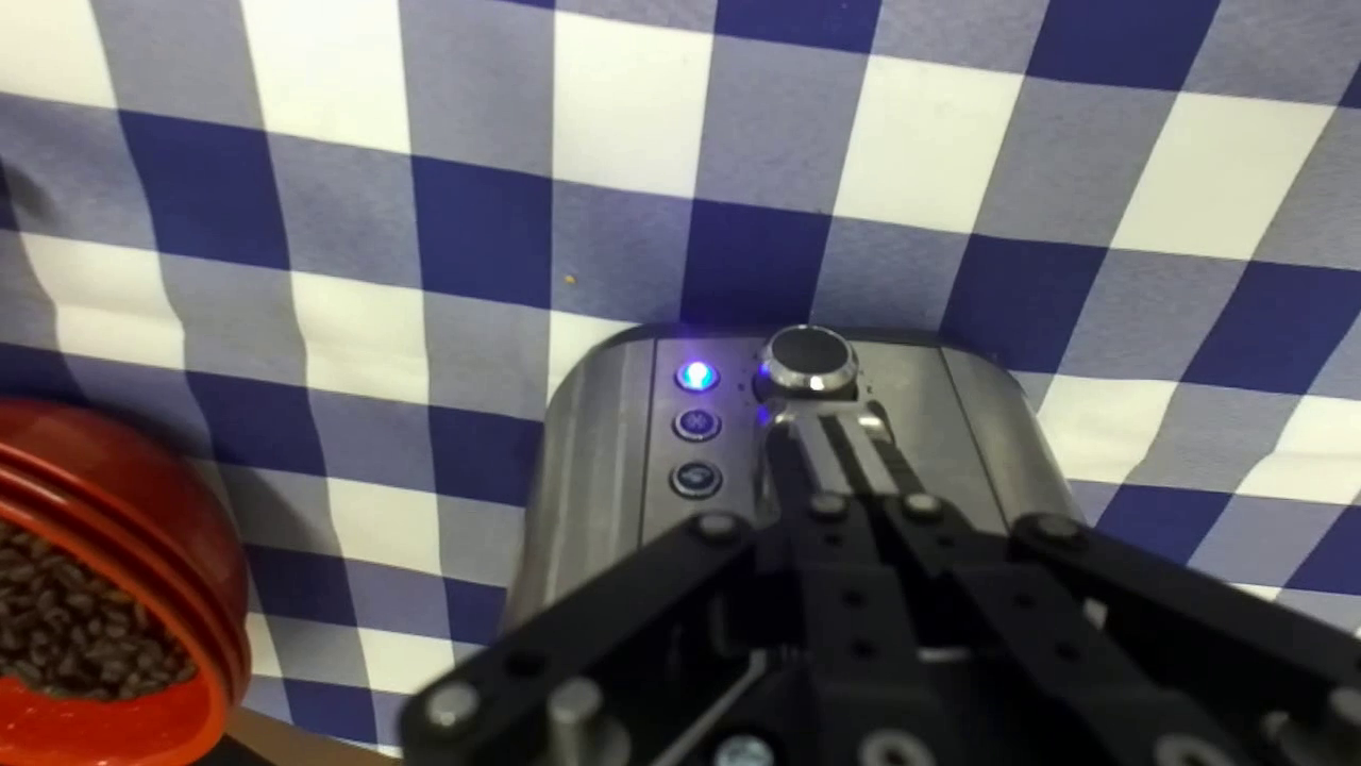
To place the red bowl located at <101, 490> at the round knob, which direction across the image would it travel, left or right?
Right.
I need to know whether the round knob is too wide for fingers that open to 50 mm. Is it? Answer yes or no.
No.
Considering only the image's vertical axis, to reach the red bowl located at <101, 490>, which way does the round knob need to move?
Down.
